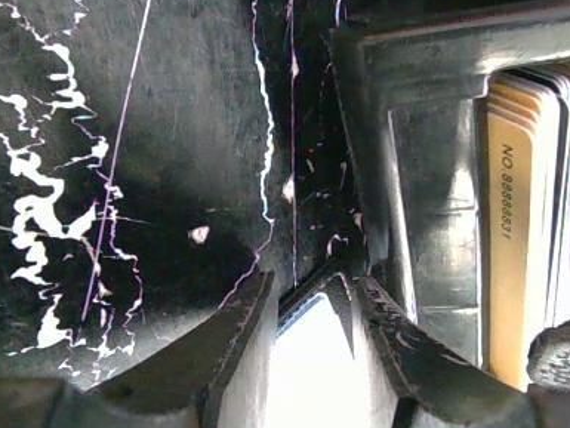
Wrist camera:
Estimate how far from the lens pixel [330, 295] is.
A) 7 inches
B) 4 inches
A)
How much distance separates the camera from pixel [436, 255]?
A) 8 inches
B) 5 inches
B)
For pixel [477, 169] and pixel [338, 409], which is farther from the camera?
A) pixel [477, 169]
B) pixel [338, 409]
B)
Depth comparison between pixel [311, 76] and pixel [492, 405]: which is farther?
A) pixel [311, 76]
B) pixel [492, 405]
A)
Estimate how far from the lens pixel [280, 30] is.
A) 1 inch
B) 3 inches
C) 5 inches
C)
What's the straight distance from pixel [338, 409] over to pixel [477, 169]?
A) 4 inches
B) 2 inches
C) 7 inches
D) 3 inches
A)
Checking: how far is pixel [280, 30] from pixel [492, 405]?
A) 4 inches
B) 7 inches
A)
